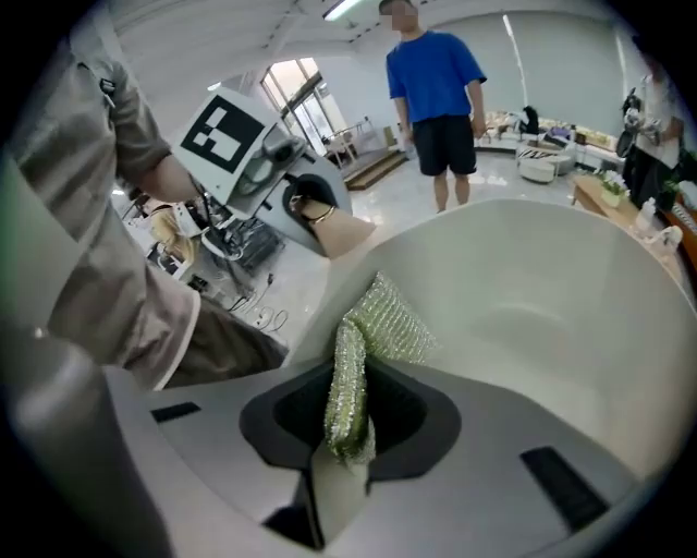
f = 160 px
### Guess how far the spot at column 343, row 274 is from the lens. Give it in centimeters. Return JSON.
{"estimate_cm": 12.0}

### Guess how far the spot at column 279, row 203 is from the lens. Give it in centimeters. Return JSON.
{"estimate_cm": 15.4}

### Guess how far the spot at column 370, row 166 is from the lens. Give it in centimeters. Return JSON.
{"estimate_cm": 290.1}

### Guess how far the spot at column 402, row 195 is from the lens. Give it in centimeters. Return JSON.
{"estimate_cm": 202.9}

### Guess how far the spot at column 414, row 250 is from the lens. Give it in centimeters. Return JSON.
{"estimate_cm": 13.0}

